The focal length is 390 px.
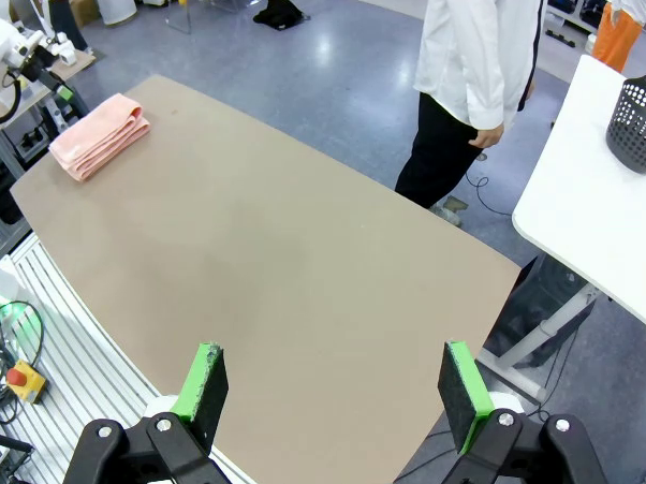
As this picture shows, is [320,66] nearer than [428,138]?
No

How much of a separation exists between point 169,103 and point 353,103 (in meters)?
1.55

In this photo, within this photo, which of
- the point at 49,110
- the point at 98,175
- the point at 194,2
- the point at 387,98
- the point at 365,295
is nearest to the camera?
the point at 365,295

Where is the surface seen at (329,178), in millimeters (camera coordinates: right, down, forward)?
(15, -136, 824)

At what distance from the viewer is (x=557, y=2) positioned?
135.07 inches

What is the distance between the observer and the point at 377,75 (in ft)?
8.28

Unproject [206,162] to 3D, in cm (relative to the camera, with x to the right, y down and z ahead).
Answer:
(-27.1, -18.6, 86.3)

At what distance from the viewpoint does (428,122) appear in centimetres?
100.3

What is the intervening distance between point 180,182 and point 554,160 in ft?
3.07

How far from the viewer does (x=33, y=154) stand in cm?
212.9

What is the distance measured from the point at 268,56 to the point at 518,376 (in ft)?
8.72

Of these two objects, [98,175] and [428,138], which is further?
[428,138]

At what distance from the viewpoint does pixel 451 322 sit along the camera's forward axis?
64.1 cm

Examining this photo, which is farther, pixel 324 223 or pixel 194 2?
pixel 194 2

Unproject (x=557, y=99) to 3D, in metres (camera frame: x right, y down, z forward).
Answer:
(1.806, -1.107, 2.462)

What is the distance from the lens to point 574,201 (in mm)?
802

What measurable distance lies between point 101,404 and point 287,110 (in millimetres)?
2018

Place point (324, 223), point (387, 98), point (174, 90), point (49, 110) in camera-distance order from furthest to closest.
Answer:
point (387, 98) → point (49, 110) → point (174, 90) → point (324, 223)

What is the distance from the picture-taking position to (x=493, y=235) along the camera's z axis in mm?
1790

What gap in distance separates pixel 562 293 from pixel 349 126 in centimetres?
156.0

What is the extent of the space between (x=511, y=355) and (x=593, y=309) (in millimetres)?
661

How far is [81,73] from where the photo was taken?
111.36 inches

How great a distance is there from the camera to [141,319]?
0.65 m
